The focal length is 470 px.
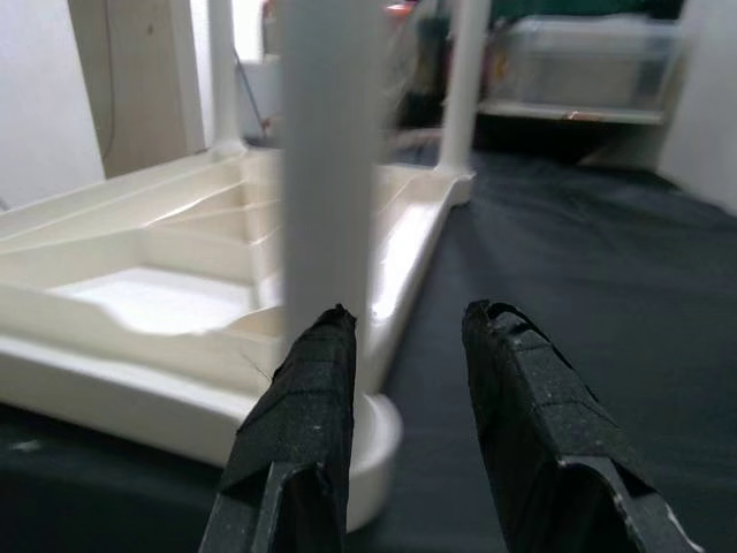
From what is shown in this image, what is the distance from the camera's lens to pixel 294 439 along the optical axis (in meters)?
0.063

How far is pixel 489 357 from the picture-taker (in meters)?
0.084

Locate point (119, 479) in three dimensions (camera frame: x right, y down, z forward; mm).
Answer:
(-106, 88, 196)

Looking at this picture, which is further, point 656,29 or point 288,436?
point 656,29

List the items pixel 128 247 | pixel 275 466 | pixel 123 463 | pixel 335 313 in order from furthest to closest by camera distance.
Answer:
pixel 128 247 > pixel 123 463 > pixel 335 313 > pixel 275 466

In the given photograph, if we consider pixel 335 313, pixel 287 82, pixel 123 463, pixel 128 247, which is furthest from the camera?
pixel 128 247

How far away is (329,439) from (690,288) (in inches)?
18.26

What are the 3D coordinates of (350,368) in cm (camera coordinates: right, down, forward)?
(-0.4, 1.8, 8.4)

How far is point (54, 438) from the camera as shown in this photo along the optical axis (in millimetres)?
211

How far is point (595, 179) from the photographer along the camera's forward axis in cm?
80.3

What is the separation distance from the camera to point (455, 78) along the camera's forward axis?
0.548m

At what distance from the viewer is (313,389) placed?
2.80 inches

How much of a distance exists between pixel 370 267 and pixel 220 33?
22.30 inches

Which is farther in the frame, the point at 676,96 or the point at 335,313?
the point at 676,96

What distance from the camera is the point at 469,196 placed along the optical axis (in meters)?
0.600

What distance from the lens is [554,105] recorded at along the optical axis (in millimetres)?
852

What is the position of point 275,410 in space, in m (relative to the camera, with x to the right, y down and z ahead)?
(-0.014, 0.021, 0.069)

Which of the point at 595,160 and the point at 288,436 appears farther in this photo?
the point at 595,160

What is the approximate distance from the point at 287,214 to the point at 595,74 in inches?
34.49

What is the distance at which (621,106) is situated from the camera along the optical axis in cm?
84.9

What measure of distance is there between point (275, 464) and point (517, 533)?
0.039 meters
